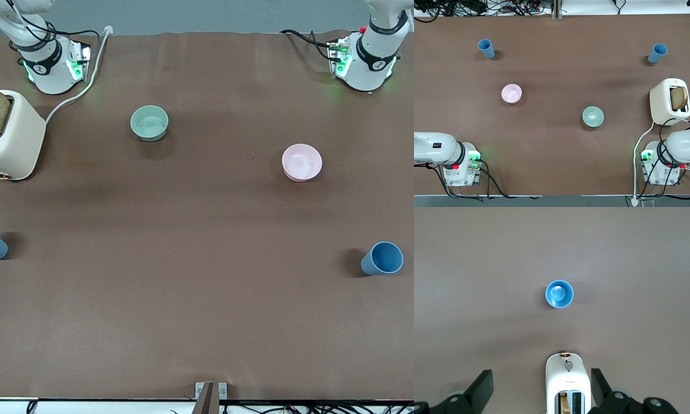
<question>What's the range from the camera to the toaster at (568, 382) in centimeters?</question>
<answer>45.6</answer>
<question>The spot at (579, 375) nearer to the lens than the spot at (499, 266)? Return a boolean.</question>
<answer>true</answer>
<question>Guess how far the spot at (438, 304) is from the lens. Report lengths in centimeters.</question>
<answer>59.7</answer>
<question>What's the z-distance of the spot at (529, 215) from the camera in centimeters?</question>
<answer>55.4</answer>
<question>What distance is the spot at (588, 358) from the camera at in centimeters?</question>
<answer>63.1</answer>
<question>So how far is the spot at (670, 352) from the toaster at (568, 382) in centimeters?</question>
<answer>44.3</answer>
